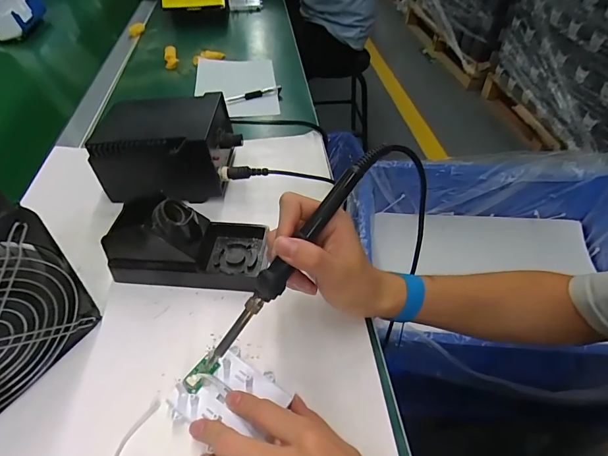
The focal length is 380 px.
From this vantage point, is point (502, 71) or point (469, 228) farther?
point (502, 71)

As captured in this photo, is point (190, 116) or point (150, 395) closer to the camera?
point (150, 395)

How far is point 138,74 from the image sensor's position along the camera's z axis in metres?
0.717

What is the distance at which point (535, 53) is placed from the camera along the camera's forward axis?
55.81 inches

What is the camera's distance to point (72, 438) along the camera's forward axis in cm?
29.4

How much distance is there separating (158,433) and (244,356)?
0.085 meters

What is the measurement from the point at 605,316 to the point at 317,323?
10.54 inches

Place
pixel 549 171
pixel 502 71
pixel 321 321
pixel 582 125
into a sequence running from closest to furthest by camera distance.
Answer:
pixel 321 321 < pixel 549 171 < pixel 582 125 < pixel 502 71

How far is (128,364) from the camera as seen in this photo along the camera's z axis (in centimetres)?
33.1

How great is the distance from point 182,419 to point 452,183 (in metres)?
0.663

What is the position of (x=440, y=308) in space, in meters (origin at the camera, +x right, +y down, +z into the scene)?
(0.127, 0.075, 0.354)

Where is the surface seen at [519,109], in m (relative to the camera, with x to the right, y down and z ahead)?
(0.892, -0.490, 1.566)

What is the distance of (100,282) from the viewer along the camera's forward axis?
383mm

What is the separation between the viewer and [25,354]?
0.945ft

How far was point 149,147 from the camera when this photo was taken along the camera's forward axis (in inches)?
16.36

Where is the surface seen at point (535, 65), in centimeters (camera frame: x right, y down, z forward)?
(87.7, -61.7, 143.5)

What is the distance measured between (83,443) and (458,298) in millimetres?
337

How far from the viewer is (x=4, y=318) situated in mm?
261

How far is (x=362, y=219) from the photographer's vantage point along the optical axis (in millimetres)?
671

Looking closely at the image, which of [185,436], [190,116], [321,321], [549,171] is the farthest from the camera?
[549,171]

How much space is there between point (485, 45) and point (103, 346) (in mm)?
2013

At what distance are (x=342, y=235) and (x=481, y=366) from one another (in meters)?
0.350
